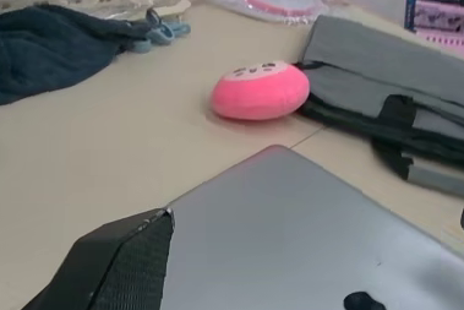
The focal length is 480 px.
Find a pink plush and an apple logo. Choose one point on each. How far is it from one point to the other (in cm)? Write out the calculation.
Pink plush: at (266, 91), depth ≈ 47.6 cm
Apple logo: at (366, 309), depth ≈ 32.6 cm
Offset across the image ≈ 19.1 cm
Depth offset = 47.6 − 32.6 = 15.0 cm
Total distance = √(offset across the image² + depth offset²) = √(19.1² + 15.0²) = 24.3 cm
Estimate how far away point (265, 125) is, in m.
0.505
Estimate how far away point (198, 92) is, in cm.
53.6
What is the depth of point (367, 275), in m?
0.352
